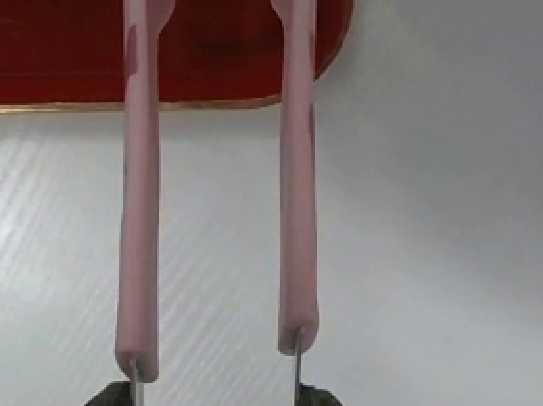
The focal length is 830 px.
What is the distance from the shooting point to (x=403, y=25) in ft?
0.84

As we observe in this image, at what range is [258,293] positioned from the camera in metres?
0.27

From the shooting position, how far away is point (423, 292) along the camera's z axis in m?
0.28

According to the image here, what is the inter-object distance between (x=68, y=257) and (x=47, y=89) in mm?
54

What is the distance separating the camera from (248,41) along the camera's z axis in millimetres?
249

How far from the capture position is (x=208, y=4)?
0.25 meters

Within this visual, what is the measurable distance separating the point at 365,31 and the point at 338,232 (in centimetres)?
6.3

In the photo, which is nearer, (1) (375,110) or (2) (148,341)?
(2) (148,341)

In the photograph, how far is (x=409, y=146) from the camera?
0.871 ft

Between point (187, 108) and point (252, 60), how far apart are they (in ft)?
0.08

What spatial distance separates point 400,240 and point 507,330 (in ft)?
0.17

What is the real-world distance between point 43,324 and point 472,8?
0.17 meters

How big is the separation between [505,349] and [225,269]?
10.2cm

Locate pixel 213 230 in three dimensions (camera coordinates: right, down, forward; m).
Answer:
(-0.019, 0.009, 0.267)

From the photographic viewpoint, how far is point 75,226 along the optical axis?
263mm

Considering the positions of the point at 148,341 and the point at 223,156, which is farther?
the point at 223,156

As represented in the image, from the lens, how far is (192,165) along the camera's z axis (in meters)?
0.26

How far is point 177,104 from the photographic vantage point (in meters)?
0.24

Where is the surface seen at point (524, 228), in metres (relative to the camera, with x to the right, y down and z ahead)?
(0.083, 0.009, 0.276)

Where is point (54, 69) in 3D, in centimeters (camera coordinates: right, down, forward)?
(-6.3, -3.8, 24.7)
